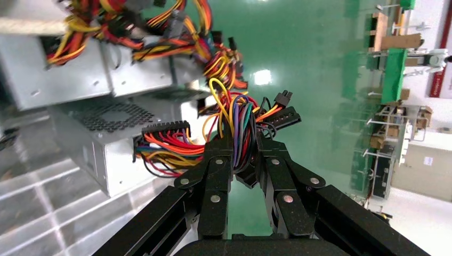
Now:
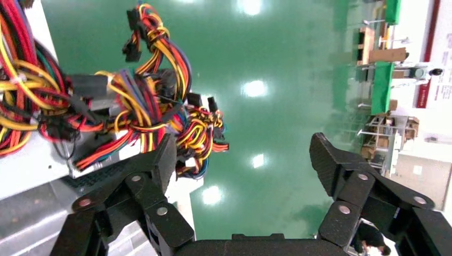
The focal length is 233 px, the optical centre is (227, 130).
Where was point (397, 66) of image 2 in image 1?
[411, 54]
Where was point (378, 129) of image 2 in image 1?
[388, 119]
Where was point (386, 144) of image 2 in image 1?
[396, 134]
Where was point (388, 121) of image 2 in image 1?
[399, 110]
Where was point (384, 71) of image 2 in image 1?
[397, 58]
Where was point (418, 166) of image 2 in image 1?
[428, 156]
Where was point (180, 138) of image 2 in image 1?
[207, 67]
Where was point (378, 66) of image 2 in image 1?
[390, 53]
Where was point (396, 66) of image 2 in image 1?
[410, 54]
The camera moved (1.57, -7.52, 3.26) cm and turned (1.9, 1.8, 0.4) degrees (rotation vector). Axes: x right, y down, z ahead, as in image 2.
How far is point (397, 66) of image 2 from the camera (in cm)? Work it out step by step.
In image 1: (411, 54)
Lens distortion: small
Without the rotation = (411, 54) rotated by (-1.9, -1.8, -0.4) degrees = (397, 63)
Shift in y = 63 − 66 = -3 px, too small to triangulate
Depth by eye ≈ 415.4 cm
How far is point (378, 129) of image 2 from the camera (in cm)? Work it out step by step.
In image 1: (388, 119)
Lens distortion: small
Without the rotation = (388, 119) rotated by (-1.9, -1.8, -0.4) degrees = (377, 126)
Shift in y = 126 − 129 = -3 px, too small to triangulate
Depth by eye ≈ 479.7 cm
